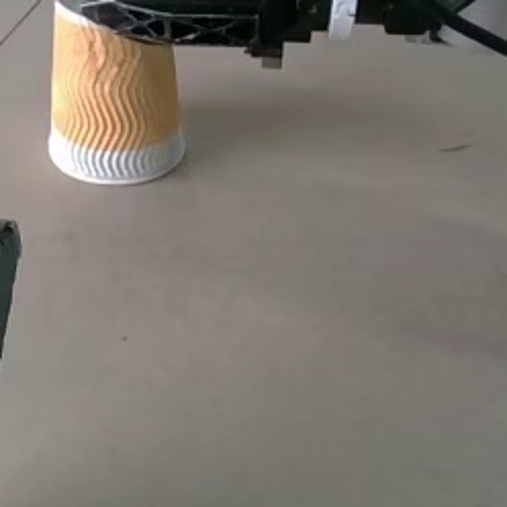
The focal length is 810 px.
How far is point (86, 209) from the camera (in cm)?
38.2
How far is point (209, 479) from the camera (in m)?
0.273
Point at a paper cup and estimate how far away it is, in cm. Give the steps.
Pixel: (117, 133)
Edges: (54, 78), (174, 78)
Span in the image = 174 - 54 = 120 px
Real span ~ 5.6 cm
Depth = focal length * real span / span in the image = 810 * 5.6 / 120 = 37.8 cm
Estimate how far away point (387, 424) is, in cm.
29.5
